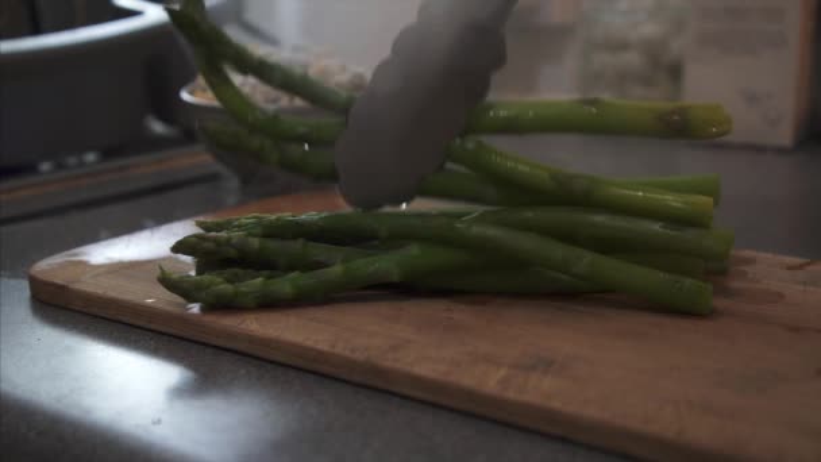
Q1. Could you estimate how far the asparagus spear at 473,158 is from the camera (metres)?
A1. About 0.445 m.

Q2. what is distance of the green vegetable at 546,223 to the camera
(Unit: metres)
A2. Approximately 0.440 m.

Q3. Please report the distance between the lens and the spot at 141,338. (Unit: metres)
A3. About 0.429 m.

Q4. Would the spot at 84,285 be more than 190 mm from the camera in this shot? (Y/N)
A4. Y.

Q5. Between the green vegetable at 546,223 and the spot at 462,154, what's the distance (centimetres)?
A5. Around 3.6 cm.

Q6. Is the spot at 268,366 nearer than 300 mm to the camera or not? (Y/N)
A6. N.

